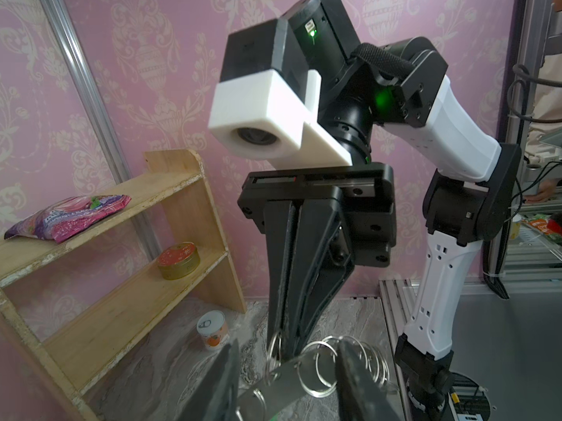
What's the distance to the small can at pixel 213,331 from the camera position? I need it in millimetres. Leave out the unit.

695

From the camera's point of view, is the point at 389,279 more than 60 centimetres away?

yes

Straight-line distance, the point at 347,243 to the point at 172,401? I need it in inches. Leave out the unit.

26.4

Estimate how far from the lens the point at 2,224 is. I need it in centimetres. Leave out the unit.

53.3

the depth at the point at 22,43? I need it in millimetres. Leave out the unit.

577

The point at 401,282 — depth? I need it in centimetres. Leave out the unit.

78.1

